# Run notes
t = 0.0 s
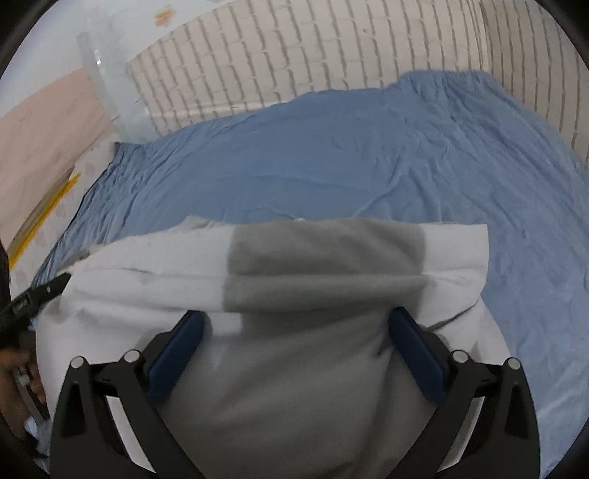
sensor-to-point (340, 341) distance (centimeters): 11.1
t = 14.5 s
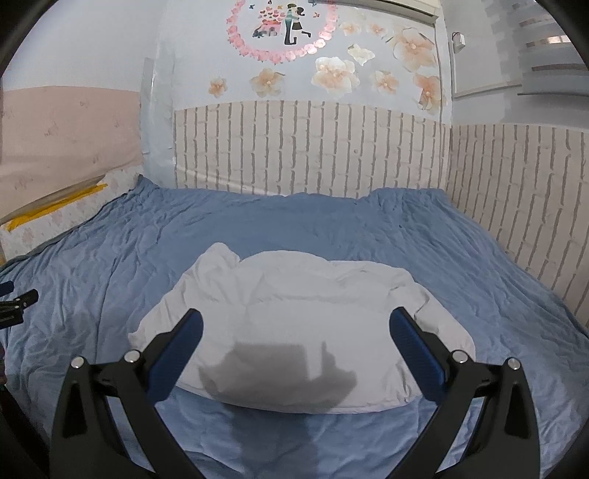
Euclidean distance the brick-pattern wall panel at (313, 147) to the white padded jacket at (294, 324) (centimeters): 117.4
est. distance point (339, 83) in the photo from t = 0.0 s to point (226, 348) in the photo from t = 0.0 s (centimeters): 103.9
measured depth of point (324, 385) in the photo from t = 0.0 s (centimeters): 9.7
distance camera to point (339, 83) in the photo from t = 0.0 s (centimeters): 79.3
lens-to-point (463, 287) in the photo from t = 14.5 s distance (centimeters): 54.6
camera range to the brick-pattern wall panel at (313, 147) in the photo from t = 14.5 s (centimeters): 124.5
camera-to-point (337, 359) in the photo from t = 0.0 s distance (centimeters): 10.6
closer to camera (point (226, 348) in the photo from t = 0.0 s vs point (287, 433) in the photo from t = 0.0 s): point (287, 433) in the photo from t = 0.0 s
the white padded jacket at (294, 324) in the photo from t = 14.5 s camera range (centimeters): 29.0
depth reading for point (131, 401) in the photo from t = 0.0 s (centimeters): 4.0
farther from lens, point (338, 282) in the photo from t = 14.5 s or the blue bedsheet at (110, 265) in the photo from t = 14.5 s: blue bedsheet at (110, 265) in the photo from t = 14.5 s
